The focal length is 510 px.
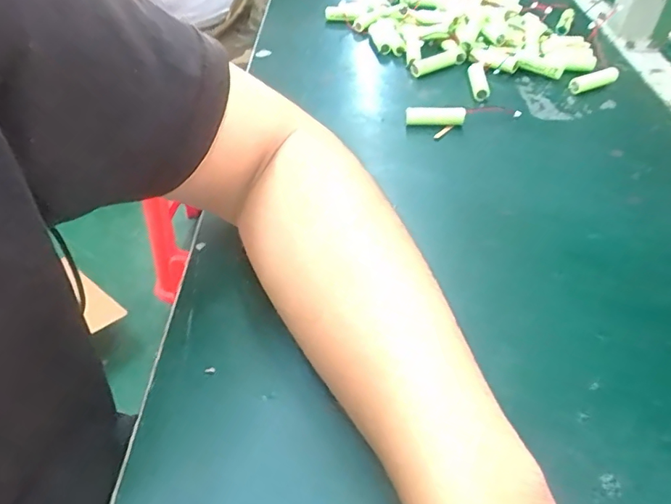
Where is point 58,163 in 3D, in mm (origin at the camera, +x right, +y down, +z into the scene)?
(-128, -41, 235)

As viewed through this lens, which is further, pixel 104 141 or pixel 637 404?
pixel 637 404

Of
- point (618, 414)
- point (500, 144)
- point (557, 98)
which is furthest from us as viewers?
point (557, 98)

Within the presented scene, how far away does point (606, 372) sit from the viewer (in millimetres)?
280

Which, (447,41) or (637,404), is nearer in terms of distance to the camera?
(637,404)

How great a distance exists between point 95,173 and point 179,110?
0.052m

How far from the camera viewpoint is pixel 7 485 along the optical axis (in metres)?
0.254

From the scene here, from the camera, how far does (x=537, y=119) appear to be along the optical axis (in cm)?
46.4

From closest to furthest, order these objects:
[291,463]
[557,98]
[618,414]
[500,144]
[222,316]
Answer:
1. [291,463]
2. [618,414]
3. [222,316]
4. [500,144]
5. [557,98]

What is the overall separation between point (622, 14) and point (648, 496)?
0.550 m

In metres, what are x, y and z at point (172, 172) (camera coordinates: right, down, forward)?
(-0.084, -0.041, 0.262)

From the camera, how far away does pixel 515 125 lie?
1.486 ft

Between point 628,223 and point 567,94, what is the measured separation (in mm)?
175

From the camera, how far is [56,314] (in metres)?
0.248

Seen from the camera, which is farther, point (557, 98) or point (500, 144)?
point (557, 98)

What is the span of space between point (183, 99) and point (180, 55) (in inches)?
0.82

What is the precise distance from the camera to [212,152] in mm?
265

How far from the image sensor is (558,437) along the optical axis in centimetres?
25.1

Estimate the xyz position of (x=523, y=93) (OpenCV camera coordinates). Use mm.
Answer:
(183, -154, 494)

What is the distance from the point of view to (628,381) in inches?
10.89

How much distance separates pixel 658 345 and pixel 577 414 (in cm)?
8.0

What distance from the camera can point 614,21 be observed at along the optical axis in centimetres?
58.7

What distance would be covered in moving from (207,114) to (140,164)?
0.138 feet
